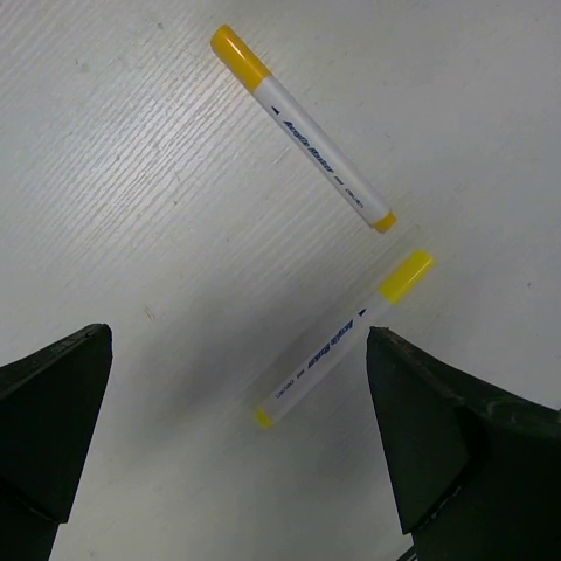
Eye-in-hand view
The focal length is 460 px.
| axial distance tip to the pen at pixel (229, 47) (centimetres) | 14.0 |
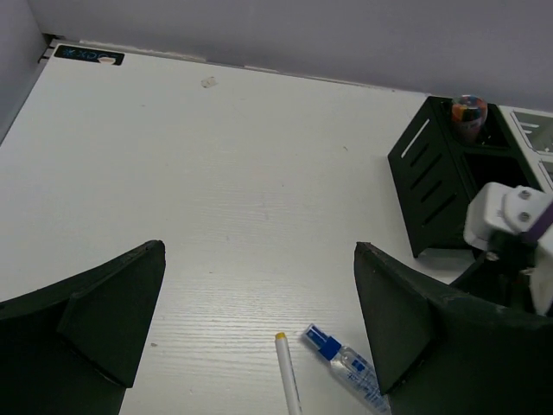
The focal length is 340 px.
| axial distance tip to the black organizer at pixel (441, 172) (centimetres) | 23.0 |
